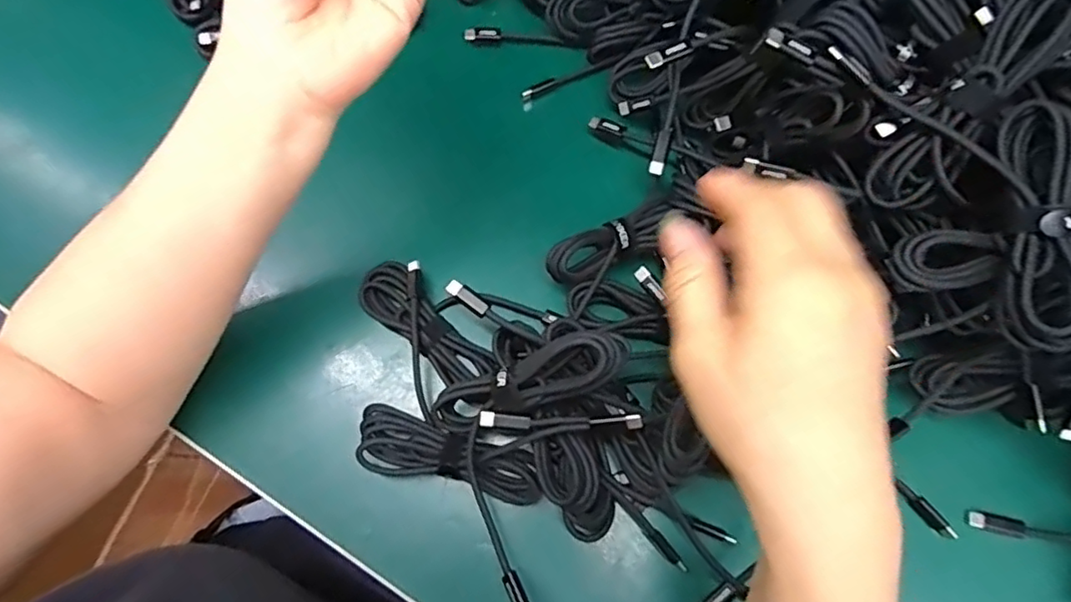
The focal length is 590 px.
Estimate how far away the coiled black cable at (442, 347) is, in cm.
36.0
